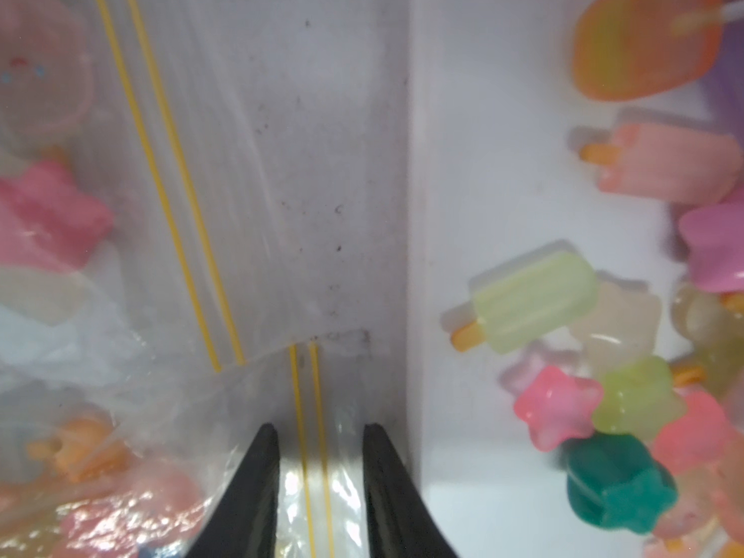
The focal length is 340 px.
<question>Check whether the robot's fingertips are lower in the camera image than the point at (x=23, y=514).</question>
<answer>no</answer>
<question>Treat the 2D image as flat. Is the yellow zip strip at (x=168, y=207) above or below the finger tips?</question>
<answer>above</answer>
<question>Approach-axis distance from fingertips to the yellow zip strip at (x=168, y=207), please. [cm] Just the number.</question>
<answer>1.1</answer>
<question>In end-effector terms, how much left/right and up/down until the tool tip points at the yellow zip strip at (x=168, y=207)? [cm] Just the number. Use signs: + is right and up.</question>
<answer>[-3.6, +6.2]</answer>
